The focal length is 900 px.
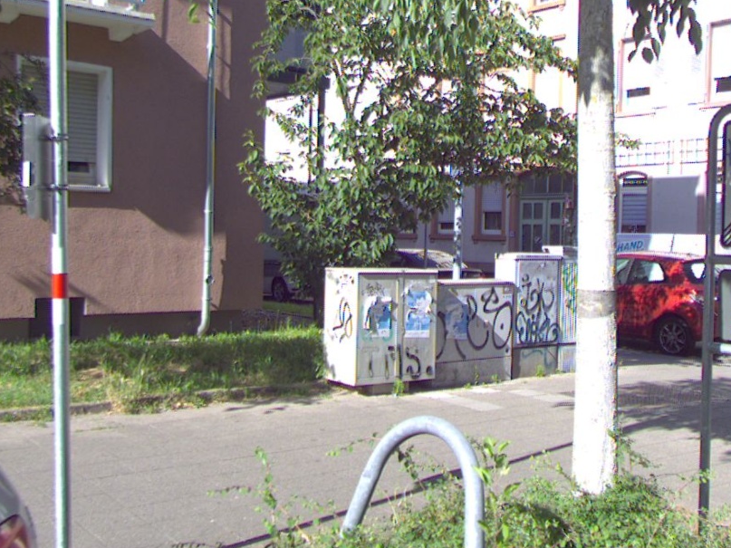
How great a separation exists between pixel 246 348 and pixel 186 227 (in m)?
2.11

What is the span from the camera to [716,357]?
4354 millimetres

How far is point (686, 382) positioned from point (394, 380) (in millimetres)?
3320

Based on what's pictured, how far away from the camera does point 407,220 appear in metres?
10.1

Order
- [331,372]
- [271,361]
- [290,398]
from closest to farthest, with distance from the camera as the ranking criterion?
[290,398], [331,372], [271,361]

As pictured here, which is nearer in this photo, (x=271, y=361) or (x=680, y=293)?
(x=271, y=361)

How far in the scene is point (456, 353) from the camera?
355 inches

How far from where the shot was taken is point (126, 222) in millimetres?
10705

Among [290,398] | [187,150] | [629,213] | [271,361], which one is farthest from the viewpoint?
[187,150]

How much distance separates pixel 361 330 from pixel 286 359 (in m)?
1.33

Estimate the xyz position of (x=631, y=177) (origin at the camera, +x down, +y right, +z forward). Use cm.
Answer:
(-36, 103, 345)

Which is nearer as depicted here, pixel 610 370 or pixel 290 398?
pixel 290 398

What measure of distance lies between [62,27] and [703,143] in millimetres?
21879

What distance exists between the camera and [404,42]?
4.36 meters

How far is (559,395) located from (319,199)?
130 inches

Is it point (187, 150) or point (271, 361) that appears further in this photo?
point (187, 150)

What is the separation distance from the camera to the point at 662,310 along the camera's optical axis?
1347 cm

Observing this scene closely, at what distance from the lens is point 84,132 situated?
1071 centimetres

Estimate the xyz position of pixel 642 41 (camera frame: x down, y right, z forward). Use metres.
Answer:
(-0.93, 1.15, 3.71)

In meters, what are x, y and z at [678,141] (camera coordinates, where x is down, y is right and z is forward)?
(-3.38, 8.31, 23.61)

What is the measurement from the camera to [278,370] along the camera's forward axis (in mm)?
8895

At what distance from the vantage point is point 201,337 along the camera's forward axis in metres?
10.7

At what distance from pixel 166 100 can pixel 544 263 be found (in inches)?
194
